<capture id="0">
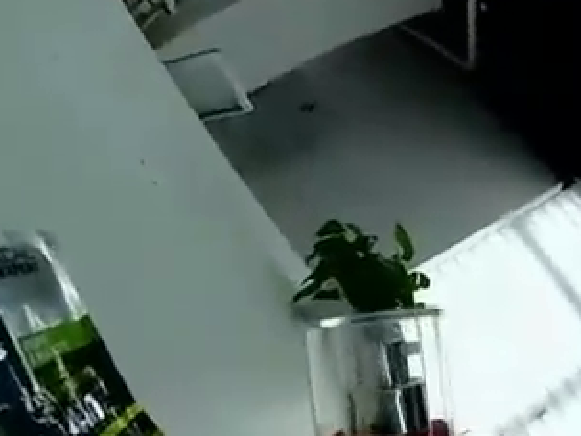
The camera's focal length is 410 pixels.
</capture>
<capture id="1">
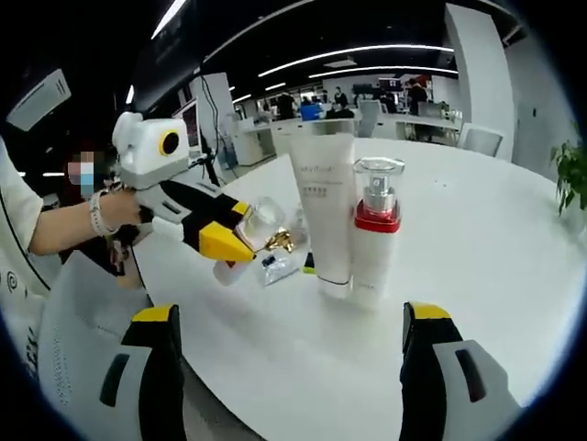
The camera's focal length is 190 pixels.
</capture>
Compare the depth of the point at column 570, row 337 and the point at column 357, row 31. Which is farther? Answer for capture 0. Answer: The point at column 357, row 31.
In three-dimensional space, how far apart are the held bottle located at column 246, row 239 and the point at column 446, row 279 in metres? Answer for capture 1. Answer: 0.26 metres.
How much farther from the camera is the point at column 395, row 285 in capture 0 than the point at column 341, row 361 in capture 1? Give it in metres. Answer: 0.76 metres.
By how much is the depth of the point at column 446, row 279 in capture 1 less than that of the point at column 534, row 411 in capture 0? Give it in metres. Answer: 1.66 metres.
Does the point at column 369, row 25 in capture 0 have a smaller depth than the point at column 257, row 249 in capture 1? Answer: No.
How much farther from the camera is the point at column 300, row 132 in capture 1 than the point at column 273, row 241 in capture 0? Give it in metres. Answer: 1.33 metres.
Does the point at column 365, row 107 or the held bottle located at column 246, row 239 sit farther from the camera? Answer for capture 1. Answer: The point at column 365, row 107.
